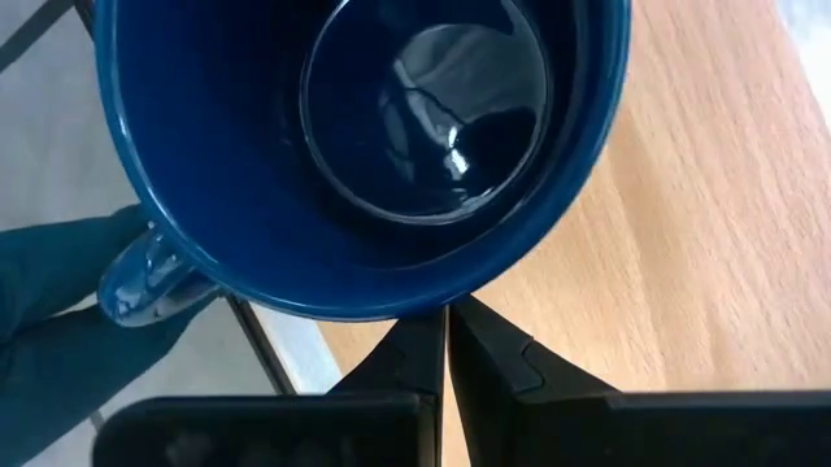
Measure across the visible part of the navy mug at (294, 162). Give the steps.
Physical span: about 9.6 cm
Edges: (122, 162), (594, 162)
Span in the image = 594 - 122 = 472 px
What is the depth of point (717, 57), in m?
0.128
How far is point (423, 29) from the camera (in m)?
0.129
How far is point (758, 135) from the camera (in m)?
0.129
